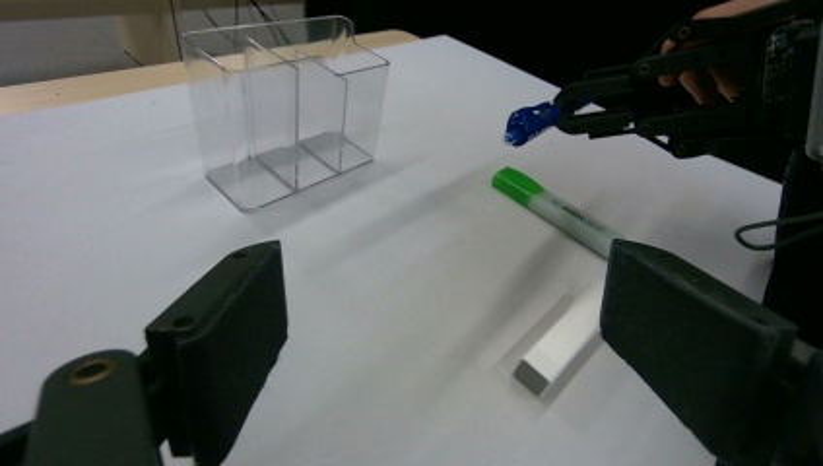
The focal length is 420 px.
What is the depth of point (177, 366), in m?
0.062
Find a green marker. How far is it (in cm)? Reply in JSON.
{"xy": [513, 181], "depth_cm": 35.7}
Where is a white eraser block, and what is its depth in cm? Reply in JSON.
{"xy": [561, 344], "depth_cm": 22.9}
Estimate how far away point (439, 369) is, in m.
0.227
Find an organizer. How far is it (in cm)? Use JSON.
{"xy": [286, 84], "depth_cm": 25.2}
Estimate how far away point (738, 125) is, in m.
0.213
